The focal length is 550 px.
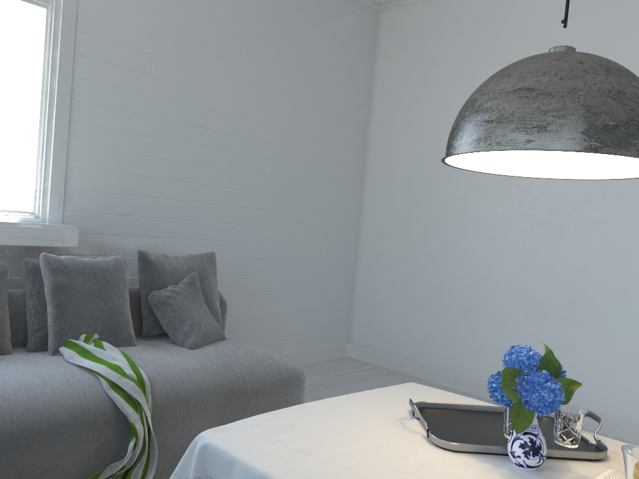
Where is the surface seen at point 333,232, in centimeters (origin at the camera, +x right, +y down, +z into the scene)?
(14, -17, 561)

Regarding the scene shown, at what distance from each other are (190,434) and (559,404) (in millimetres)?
2004

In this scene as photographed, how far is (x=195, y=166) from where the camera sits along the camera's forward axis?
438cm

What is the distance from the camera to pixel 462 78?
5.06 m

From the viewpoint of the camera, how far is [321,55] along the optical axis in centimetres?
525

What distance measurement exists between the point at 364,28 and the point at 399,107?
912mm

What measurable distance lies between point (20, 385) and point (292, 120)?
3316 mm

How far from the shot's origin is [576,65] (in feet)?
4.42

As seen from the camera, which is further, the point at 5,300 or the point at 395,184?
the point at 395,184

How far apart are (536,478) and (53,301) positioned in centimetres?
261

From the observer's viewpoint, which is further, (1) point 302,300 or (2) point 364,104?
(2) point 364,104

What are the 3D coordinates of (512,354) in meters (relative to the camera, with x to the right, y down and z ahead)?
(0.57, 0.31, 1.64)

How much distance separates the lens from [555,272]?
443cm

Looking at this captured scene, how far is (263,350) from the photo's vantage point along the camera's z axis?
3.62 metres

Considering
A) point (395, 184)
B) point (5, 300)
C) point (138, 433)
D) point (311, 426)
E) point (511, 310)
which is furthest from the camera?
point (395, 184)

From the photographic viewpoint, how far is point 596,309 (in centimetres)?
421

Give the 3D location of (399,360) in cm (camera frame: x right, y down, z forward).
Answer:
(79, 109, 542)

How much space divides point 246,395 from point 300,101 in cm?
295

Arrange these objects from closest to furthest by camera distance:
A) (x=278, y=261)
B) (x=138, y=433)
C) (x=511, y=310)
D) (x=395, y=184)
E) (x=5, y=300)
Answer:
1. (x=138, y=433)
2. (x=5, y=300)
3. (x=511, y=310)
4. (x=278, y=261)
5. (x=395, y=184)

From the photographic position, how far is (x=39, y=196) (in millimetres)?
3607

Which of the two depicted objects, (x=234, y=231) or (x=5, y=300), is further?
(x=234, y=231)

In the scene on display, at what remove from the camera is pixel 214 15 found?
4376 millimetres

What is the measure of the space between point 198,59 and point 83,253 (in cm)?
173
